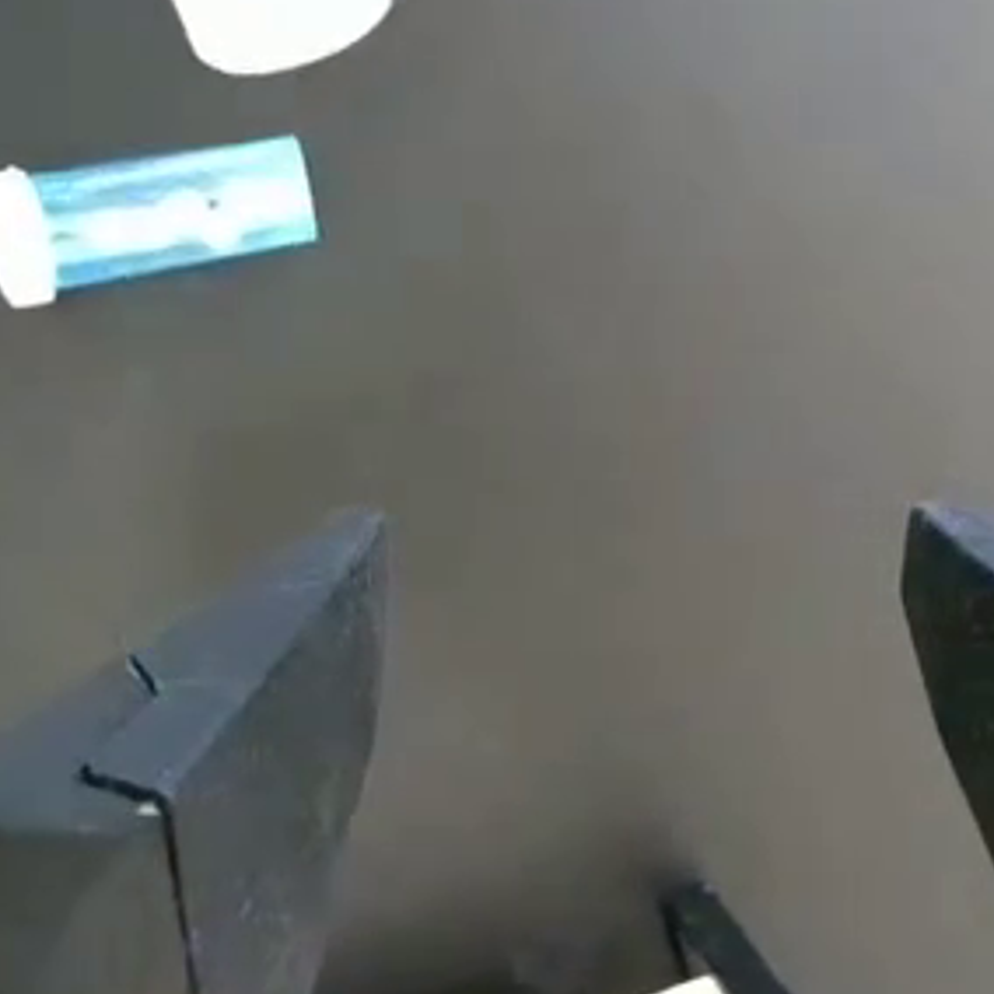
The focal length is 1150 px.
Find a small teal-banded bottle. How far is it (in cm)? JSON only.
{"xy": [110, 222], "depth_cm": 22.7}
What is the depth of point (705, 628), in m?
0.262
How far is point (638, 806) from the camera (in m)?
0.258
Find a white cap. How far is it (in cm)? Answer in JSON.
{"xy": [8, 208], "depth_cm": 22.3}
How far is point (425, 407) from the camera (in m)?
0.253
